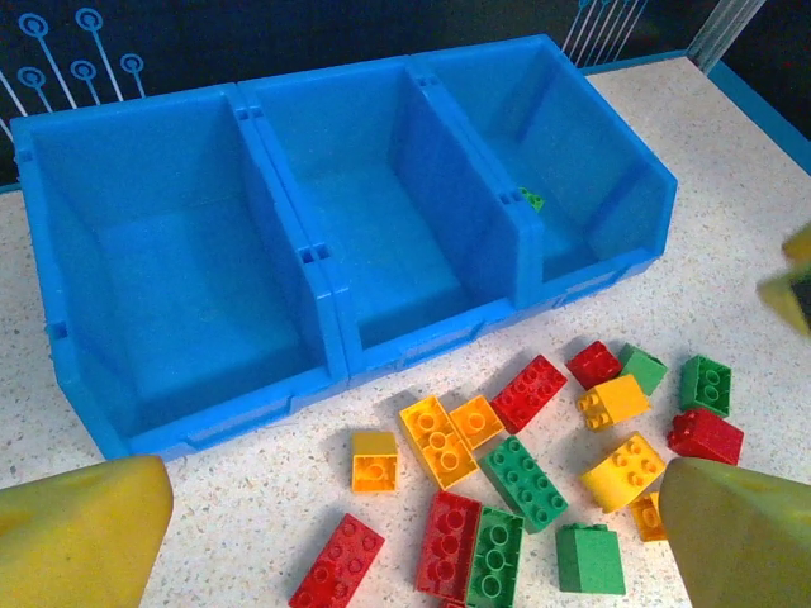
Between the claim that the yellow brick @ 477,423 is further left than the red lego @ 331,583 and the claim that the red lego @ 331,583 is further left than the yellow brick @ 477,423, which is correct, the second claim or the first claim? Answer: the second claim
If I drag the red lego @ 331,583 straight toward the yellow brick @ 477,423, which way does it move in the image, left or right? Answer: right
